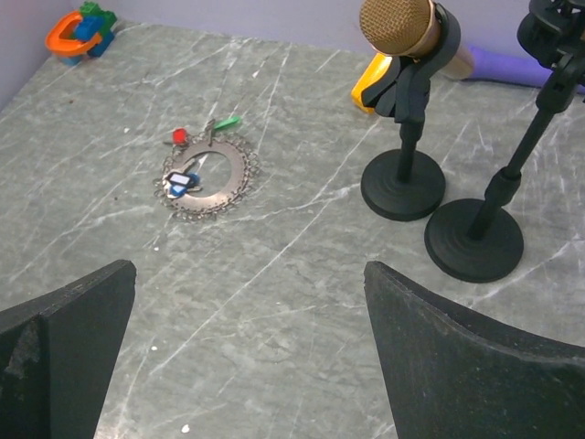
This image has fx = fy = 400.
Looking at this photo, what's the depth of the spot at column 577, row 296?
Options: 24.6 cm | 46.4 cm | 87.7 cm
46.4 cm
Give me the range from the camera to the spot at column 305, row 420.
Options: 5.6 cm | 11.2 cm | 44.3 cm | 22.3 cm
44.3 cm
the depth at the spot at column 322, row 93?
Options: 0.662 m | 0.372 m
0.662 m
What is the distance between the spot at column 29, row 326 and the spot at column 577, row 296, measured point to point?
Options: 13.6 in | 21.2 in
21.2 in
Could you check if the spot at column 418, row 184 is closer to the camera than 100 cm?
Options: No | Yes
Yes
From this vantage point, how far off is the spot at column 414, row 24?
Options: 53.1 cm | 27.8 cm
27.8 cm
